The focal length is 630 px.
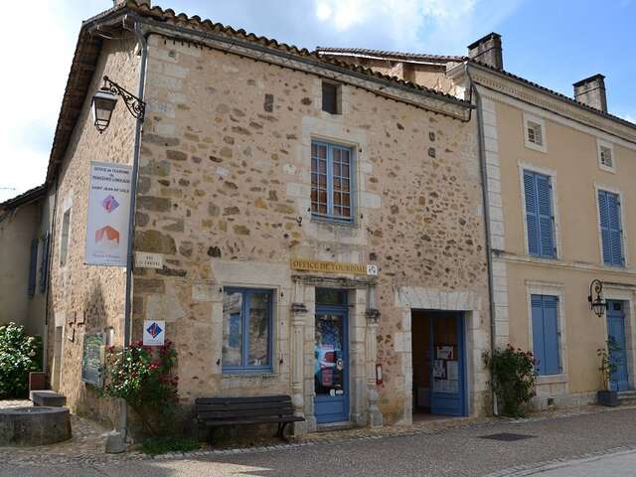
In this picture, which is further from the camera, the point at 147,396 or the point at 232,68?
the point at 232,68

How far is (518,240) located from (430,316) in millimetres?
2034

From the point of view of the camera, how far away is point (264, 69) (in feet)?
27.5

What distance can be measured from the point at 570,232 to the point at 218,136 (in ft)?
23.8

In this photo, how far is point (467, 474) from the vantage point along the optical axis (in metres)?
5.87

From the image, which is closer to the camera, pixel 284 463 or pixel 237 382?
pixel 284 463

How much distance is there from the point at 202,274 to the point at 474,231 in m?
4.89

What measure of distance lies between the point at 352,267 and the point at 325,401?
1.84 metres

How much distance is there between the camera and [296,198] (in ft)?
27.5

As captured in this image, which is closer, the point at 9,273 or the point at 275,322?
the point at 275,322

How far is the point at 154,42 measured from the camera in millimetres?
7535

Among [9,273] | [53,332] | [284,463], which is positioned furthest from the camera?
[9,273]

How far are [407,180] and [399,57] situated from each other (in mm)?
3543

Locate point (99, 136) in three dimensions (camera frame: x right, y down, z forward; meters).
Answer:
(-3.28, -1.53, 9.51)

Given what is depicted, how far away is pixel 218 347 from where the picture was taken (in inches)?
292

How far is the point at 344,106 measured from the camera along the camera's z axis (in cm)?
913

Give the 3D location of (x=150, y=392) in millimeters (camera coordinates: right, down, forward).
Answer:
(-1767, 1620, 6680)

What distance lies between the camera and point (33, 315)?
13.9m

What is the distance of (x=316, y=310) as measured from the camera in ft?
28.0

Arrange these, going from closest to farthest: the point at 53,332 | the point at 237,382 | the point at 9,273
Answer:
1. the point at 237,382
2. the point at 53,332
3. the point at 9,273

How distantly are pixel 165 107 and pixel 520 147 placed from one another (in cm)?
666

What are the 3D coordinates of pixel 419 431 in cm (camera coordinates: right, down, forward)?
(138, 261, 855)

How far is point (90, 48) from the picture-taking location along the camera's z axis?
9.66 m
